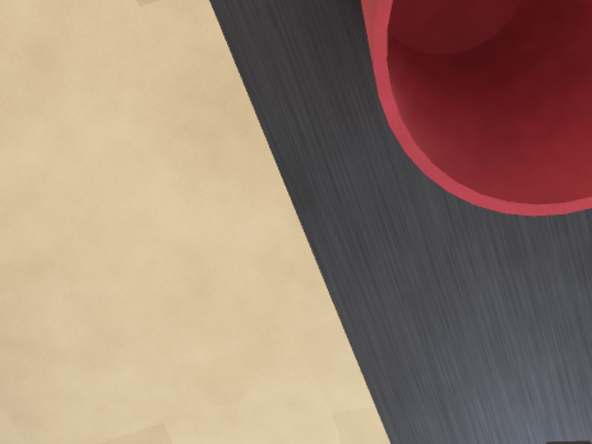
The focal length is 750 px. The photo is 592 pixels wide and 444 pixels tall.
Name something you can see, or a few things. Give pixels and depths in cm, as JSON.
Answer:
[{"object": "cup", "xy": [559, 40], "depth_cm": 22.9}]

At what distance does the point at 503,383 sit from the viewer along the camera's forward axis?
0.331m

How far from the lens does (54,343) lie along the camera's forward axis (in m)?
0.302

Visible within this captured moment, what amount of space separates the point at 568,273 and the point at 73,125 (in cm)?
20.3

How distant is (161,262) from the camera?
290 millimetres

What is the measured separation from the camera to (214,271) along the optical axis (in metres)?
0.294

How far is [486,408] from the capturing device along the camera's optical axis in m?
0.336

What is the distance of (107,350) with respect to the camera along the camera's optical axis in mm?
305

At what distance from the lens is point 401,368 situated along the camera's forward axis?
12.69 inches

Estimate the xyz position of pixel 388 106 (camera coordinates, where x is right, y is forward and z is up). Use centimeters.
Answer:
(2.0, 16.5, 2.5)

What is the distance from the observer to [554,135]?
0.203 metres

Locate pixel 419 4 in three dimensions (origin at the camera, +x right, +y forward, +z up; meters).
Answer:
(0.041, 0.252, 0.073)
